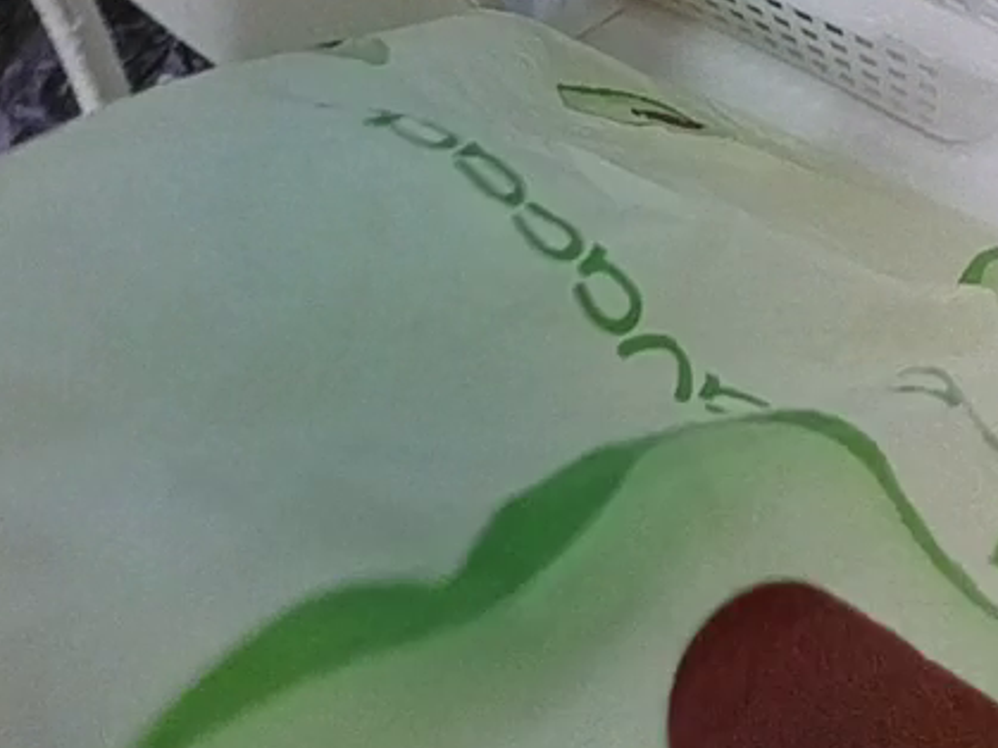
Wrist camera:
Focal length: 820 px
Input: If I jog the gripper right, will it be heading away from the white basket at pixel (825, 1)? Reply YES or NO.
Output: NO
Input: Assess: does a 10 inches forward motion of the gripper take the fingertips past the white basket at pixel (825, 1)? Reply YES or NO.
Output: YES
